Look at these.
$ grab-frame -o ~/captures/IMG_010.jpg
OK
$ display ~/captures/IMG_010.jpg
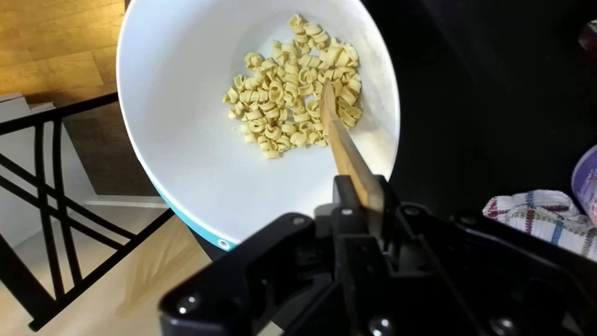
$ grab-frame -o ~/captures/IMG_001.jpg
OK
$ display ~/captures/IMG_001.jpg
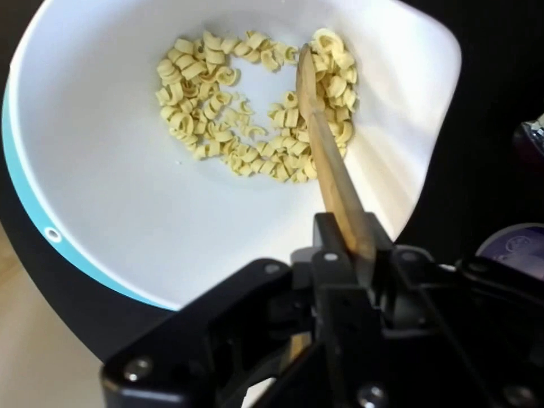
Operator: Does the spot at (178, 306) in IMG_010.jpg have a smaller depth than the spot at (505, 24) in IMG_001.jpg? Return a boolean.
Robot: True
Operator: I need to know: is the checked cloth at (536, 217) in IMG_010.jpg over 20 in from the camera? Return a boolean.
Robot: False
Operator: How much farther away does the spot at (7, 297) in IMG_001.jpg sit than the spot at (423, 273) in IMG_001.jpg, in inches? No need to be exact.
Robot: Approximately 39 in.
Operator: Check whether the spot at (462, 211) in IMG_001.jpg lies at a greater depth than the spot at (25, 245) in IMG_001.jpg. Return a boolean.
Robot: False
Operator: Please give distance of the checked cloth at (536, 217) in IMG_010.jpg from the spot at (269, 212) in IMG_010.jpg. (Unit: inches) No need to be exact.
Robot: Approximately 13 in.
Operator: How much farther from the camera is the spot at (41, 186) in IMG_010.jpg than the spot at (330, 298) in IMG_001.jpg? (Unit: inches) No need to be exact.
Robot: 30 in.
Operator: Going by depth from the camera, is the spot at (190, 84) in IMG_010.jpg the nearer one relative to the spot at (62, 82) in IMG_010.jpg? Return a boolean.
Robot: True
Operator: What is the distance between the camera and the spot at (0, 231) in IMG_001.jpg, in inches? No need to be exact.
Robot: Approximately 53 in.
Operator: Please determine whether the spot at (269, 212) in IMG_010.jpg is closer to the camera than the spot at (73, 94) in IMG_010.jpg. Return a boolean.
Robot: True
